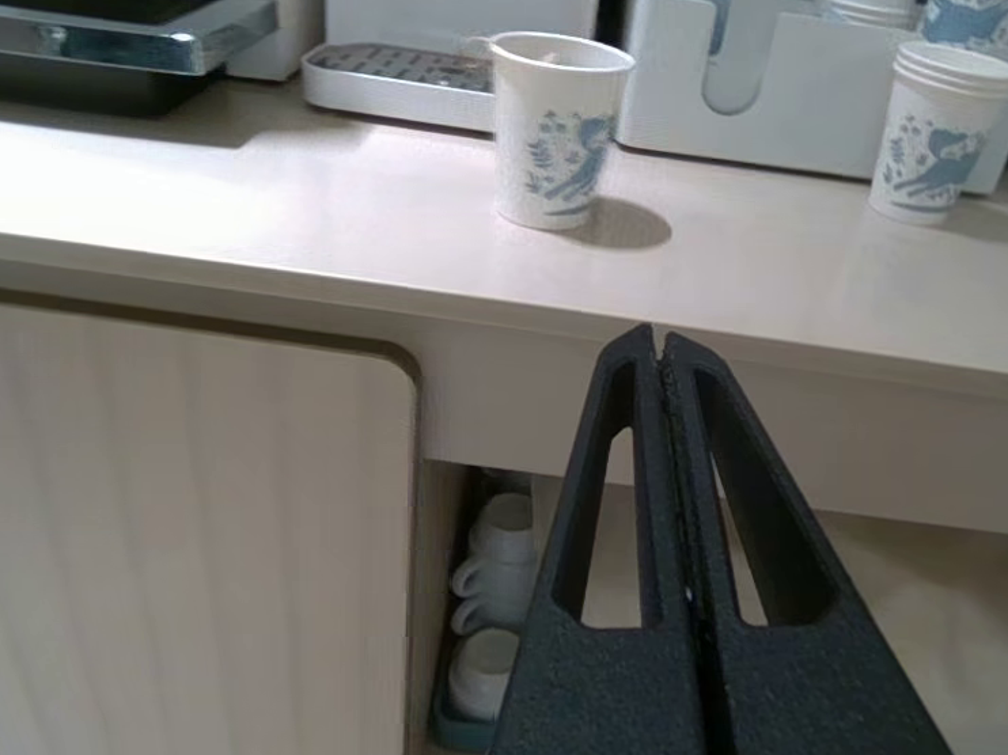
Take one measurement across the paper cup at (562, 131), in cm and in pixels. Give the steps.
Actual size ≈ 6.1 cm
Edge pixels: (495, 131), (613, 131)
Size in pixels = 613 - 495 = 118 px
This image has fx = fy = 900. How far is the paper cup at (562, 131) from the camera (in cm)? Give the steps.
Depth = focal length × actual size / size in pixels = 900 × 6.1 / 118 = 46.5 cm
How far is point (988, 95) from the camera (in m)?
0.534
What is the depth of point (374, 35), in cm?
64.6
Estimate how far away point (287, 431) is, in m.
0.453
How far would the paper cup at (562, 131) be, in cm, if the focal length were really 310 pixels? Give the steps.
Depth = focal length × actual size / size in pixels = 310 × 6.1 / 118 = 16.0 cm
